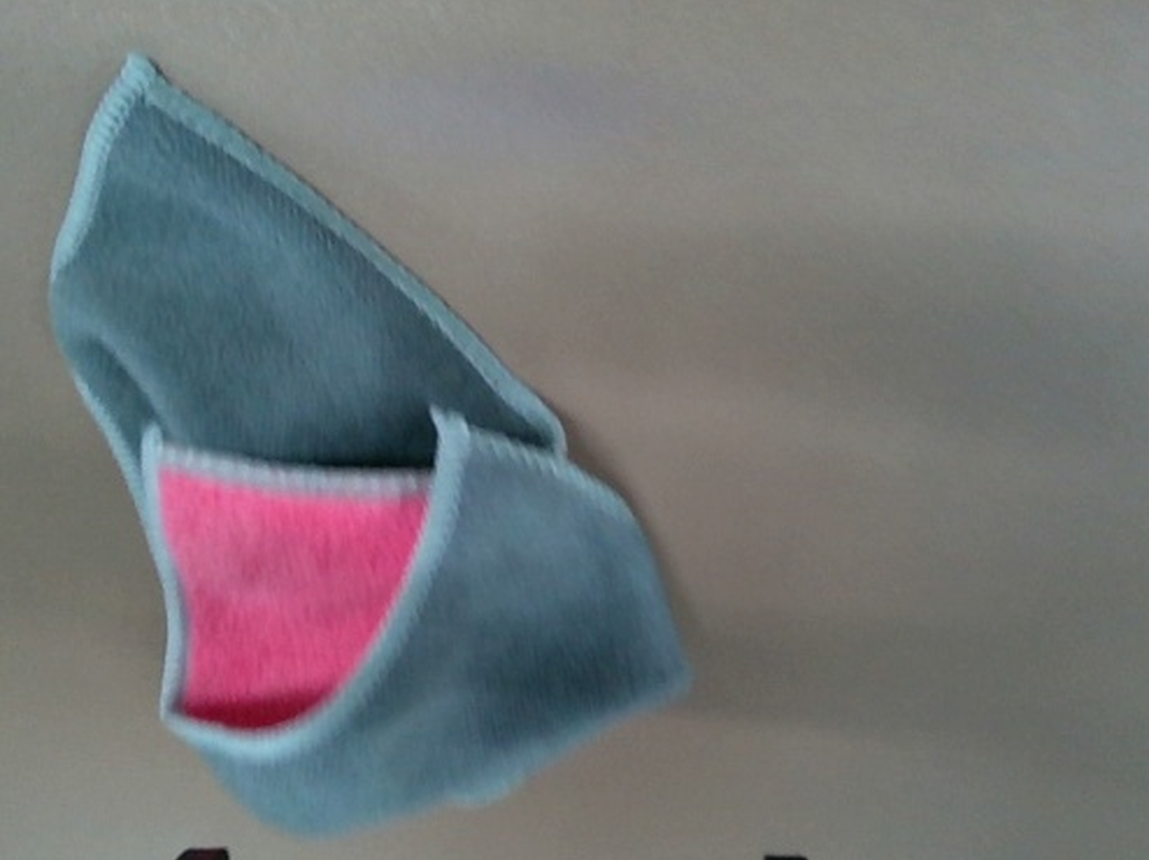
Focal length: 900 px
How wide do my fingers need to spread to hold the towel at (x=415, y=603)? (in metres)
0.102 m
The towel at (x=415, y=603), length end to end? (in metres)
0.182 m
